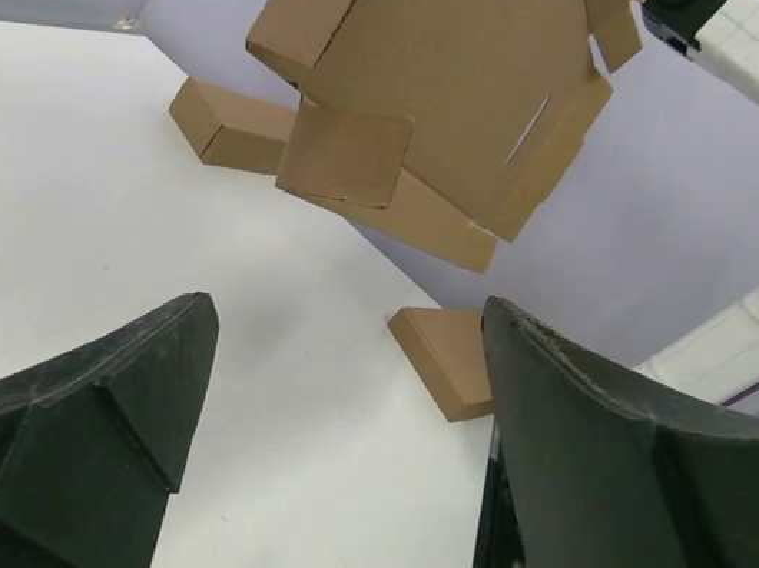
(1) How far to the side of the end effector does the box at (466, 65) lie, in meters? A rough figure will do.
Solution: right 0.05
